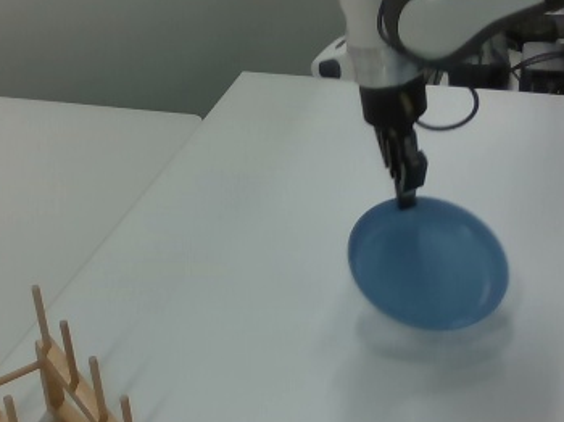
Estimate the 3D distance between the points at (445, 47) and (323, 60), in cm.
21.2
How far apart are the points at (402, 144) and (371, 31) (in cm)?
14.2
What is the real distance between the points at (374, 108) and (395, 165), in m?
0.09
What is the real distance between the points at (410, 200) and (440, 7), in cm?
32.7
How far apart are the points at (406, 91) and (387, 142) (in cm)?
7.4
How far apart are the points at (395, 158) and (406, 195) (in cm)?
5.7
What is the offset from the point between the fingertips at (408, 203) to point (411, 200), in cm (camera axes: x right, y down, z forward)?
0.0, -0.1, -1.9
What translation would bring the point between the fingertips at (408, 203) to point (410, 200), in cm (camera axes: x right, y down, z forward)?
-0.2, -0.1, -2.0
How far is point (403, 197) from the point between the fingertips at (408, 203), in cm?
2.1
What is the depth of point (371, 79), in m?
1.11
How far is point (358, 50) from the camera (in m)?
1.09
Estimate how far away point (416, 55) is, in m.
0.98
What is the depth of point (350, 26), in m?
1.09
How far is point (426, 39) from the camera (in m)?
0.96
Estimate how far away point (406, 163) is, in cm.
114.4
